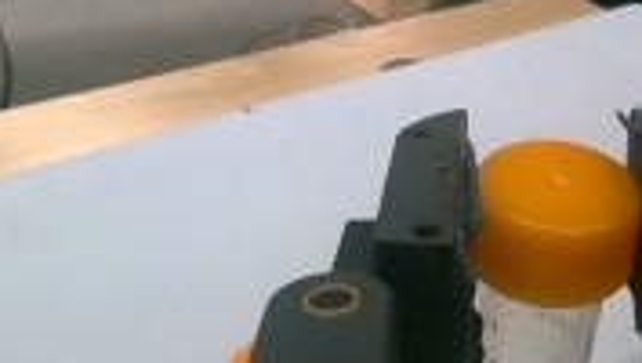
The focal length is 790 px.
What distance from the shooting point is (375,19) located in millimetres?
2282

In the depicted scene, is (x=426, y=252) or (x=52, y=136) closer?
(x=426, y=252)

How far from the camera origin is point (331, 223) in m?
0.416

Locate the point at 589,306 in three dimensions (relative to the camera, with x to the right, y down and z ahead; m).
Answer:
(0.033, 0.016, 0.094)

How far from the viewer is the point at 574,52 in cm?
59.8

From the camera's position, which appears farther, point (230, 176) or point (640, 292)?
point (230, 176)

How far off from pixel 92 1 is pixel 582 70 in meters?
1.943

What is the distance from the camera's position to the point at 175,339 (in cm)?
35.1

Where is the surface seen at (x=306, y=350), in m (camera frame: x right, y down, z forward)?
(-0.001, 0.014, 0.066)

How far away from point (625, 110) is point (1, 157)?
15.54 inches

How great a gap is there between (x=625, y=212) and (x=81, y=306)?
0.313 metres

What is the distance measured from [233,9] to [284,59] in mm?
1758

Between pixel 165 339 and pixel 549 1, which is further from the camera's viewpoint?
pixel 549 1

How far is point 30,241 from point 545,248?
1.155ft

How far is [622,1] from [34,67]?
1345 millimetres

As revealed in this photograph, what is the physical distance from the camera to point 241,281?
1.248ft

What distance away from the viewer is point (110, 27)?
85.36 inches

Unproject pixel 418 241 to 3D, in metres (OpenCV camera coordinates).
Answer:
(0.010, 0.006, 0.078)

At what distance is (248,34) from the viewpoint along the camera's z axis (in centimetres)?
216.4

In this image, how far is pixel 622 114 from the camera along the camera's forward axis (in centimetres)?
51.6

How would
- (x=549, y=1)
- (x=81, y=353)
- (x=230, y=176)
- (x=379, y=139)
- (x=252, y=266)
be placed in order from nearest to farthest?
(x=81, y=353), (x=252, y=266), (x=230, y=176), (x=379, y=139), (x=549, y=1)

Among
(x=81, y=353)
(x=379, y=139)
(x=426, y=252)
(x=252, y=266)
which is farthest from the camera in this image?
(x=379, y=139)

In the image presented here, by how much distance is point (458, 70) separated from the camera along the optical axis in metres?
0.564
